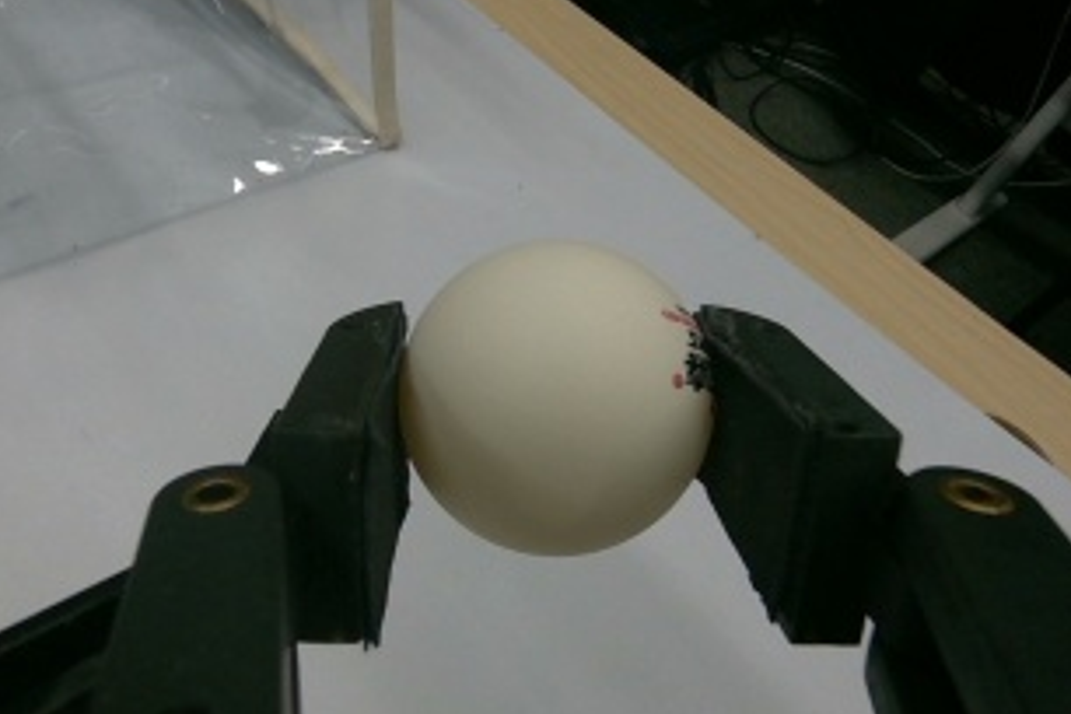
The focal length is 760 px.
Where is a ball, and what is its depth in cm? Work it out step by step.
Position in the image: (554, 393)
Edges: (561, 243), (561, 554)
Apparent span = 554 - 243 = 311 px
True span ≈ 3.7 cm
Distance = focal length * true span / apparent span = 760 * 3.7 / 311 = 9.0 cm
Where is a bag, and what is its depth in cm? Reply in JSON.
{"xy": [43, 96], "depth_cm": 35.0}
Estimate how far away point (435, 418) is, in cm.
8.7
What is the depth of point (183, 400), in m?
0.26
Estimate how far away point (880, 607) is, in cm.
7.2
